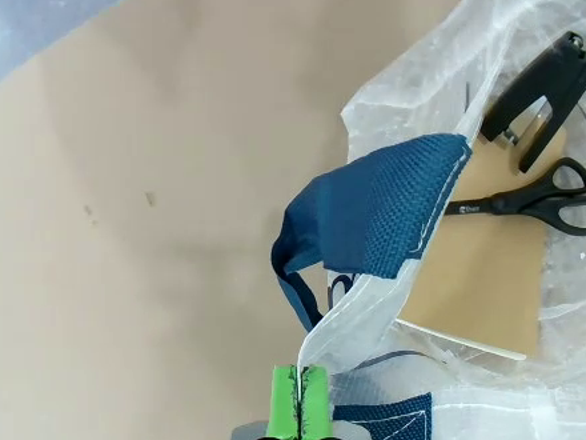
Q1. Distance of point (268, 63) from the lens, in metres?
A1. approximately 0.400 m

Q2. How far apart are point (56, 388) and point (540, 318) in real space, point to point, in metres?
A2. approximately 0.424 m

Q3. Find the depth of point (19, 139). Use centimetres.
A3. approximately 40.6 cm

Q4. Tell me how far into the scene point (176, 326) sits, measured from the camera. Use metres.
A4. approximately 0.390 m

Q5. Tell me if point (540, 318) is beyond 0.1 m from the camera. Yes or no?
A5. yes

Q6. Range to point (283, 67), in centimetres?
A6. approximately 39.9 cm

